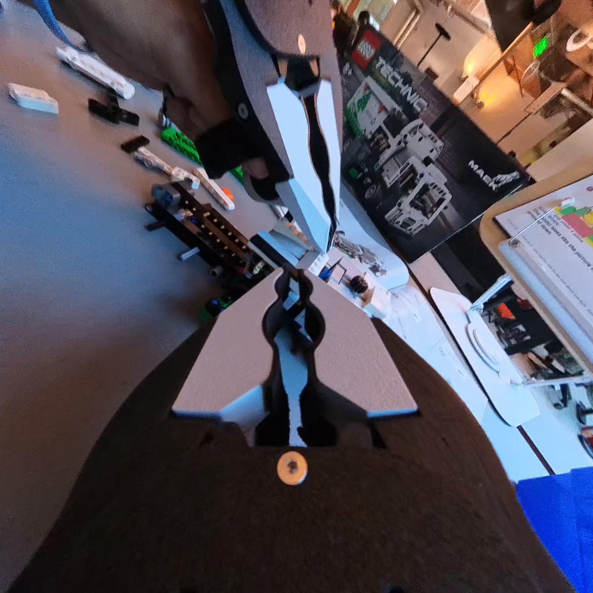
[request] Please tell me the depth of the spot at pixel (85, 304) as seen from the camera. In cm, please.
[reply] 14.1 centimeters.
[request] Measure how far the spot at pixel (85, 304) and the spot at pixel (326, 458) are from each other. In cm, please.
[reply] 15.7 centimeters.
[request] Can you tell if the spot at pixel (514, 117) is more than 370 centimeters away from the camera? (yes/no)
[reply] Yes.
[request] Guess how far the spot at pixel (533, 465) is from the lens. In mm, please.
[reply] 313 millimeters.
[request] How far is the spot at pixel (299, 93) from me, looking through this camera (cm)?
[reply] 15.1 centimeters.
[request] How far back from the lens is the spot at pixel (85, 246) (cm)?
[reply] 15.9 centimeters.
